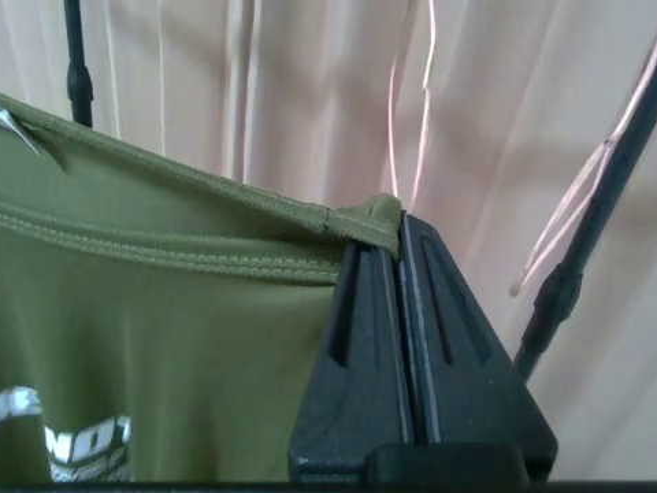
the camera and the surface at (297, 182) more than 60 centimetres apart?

yes

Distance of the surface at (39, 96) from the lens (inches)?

39.6 inches

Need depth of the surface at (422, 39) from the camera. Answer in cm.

62.8 centimetres

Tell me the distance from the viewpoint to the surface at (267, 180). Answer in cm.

86.8 centimetres

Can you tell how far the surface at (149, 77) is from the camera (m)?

0.858 metres

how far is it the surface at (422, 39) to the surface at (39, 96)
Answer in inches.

33.4 inches

